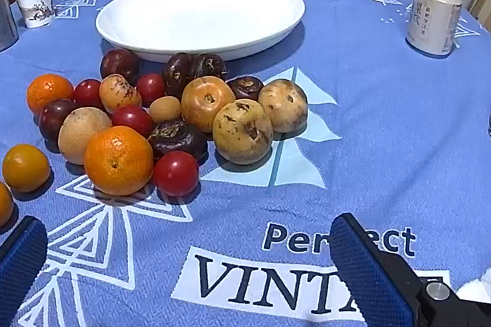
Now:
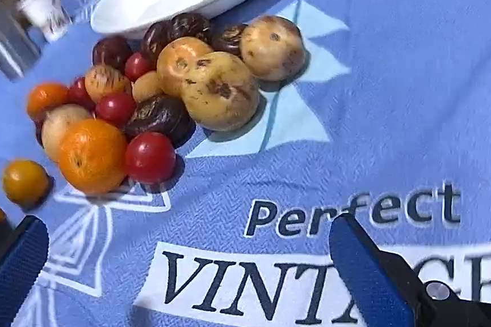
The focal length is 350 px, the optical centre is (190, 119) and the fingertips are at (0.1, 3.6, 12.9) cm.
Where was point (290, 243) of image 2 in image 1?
[300, 256]
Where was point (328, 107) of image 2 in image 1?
[324, 162]
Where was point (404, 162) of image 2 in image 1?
[378, 211]
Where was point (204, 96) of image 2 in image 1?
[239, 133]
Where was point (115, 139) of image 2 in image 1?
[148, 151]
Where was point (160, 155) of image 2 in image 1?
[190, 173]
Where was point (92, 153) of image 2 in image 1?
[130, 159]
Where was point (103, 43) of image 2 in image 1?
[116, 53]
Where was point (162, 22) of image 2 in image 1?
[185, 55]
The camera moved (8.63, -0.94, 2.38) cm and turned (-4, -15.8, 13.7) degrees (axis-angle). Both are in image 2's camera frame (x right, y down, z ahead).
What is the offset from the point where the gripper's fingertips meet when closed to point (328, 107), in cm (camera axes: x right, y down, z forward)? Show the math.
In image 1: (324, 162)
Lens distortion: small
Corrected for the turn = (324, 162) rotated by (4, 15.8, -13.7) degrees = (455, 91)
Shift in x = 455 - 328 = 127 px
Pixels from centre = 455 - 190 = 265 px
Depth = (focal length · move right - pixels from centre · move ahead) / shift = (350 · 8.63 - 265 · 2.38) / 127 = (3020.5 - 630.7) / 127 = 2389.8 / 127 = 18.8 cm
Right of the camera ≈ 7.9 cm
Down from the camera ≈ -0.7 cm
Offset = (right, down, depth) - fingertips = (7.9, -0.7, 18.8) - (0.1, 3.6, 12.9) = (7.8, -4.3, 5.9) cm
If I closed now, would that point be between the fingertips? no
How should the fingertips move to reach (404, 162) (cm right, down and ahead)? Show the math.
In image 1: (378, 211)
Lens distortion: too large to triangulate
Depth by eye ≈ 13.8 cm
Right of the camera ≈ 9.8 cm
Down from the camera ≈ 2.0 cm
Offset = (right, down, depth) - fingertips = (9.8, 2.0, 13.8) - (0.1, 3.6, 12.9) = (9.7, -1.6, 0.9) cm
If I closed now, would that point be between the fingertips? no
